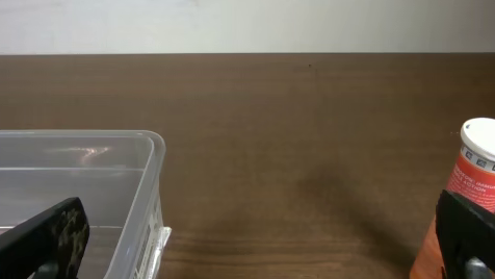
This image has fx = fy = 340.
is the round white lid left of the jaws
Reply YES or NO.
NO

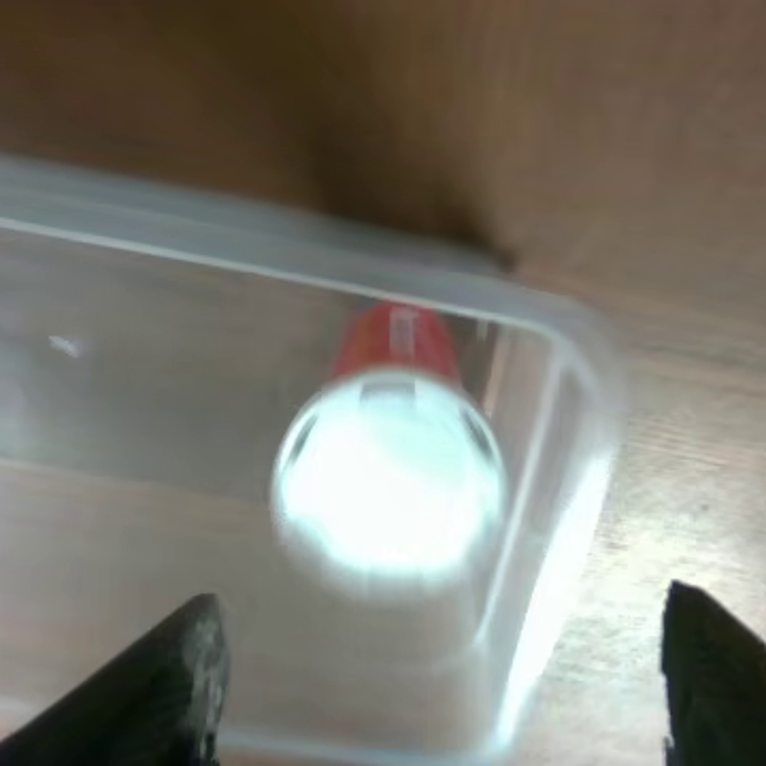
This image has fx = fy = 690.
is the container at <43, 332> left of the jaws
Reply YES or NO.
YES

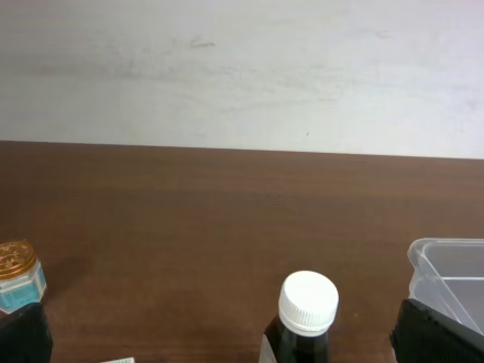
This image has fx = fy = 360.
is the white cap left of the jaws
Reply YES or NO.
NO

